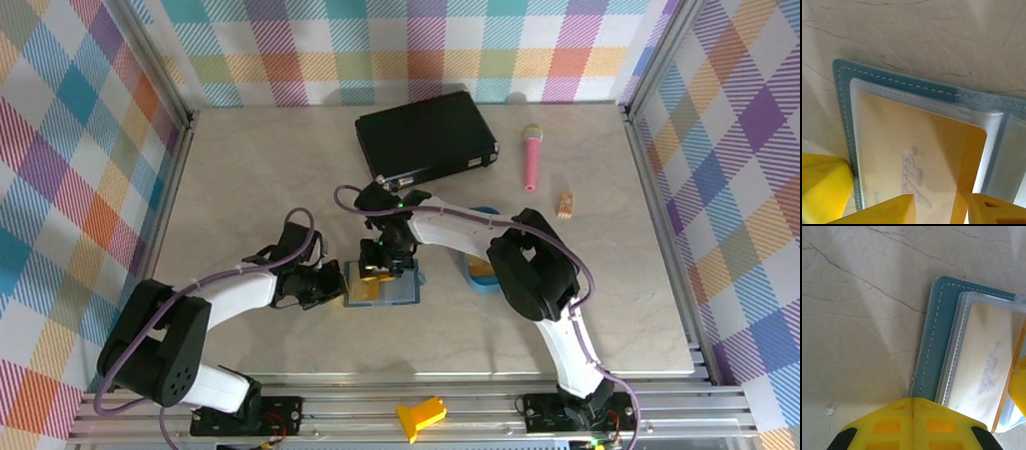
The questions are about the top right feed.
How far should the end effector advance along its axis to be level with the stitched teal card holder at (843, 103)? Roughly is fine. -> 3 centimeters
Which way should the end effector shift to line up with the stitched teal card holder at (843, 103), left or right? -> Left
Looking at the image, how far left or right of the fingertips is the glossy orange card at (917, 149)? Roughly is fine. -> 1 centimeter left
